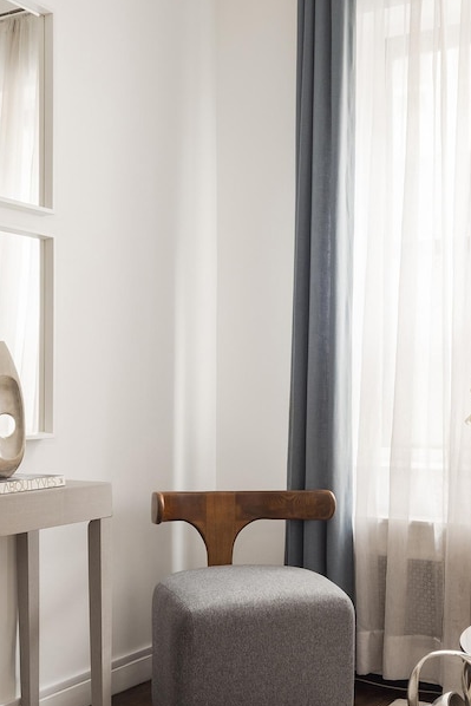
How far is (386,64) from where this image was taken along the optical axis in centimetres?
308

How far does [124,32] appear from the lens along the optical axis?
309 cm

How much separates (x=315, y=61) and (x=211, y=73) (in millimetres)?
560

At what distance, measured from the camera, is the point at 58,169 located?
2.80 meters

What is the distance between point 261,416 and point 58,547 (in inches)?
37.5

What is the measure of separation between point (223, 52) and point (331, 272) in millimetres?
1082

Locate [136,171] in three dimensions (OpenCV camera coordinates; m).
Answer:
(-0.34, -0.63, 3.14)

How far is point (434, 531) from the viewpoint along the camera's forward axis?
2915mm

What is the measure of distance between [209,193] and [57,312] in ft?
3.19

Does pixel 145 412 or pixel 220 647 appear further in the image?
pixel 145 412

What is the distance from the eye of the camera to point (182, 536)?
3373 mm

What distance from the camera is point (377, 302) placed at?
3062 millimetres

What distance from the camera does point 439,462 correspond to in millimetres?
2940

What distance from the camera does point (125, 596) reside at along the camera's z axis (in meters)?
3.09

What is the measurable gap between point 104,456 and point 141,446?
0.19m

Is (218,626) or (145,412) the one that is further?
(145,412)

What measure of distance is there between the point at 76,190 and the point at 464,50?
4.41 feet

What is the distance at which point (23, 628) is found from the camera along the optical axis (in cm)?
261

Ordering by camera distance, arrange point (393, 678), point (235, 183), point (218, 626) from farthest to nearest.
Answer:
point (235, 183) → point (393, 678) → point (218, 626)

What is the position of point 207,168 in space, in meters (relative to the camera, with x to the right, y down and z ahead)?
(-0.11, -0.72, 3.49)

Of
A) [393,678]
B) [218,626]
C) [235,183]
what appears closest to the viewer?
[218,626]

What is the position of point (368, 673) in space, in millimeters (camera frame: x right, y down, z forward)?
(450, 1080, 3022)

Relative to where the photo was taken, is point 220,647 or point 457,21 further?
point 457,21
